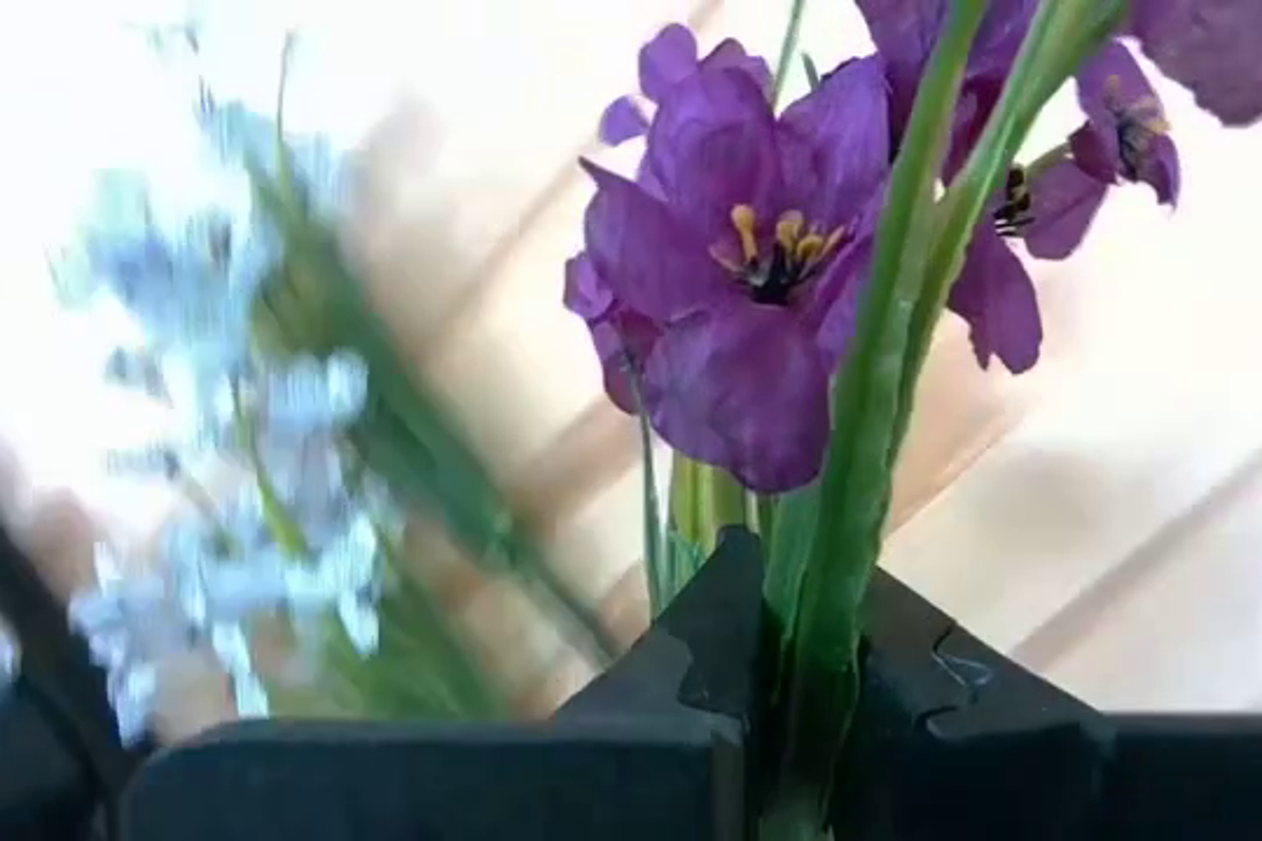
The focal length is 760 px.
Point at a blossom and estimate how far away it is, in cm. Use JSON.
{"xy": [718, 272], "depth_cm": 8.8}
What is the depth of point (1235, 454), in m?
0.19
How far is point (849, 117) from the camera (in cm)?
8.5
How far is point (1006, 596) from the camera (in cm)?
20.5
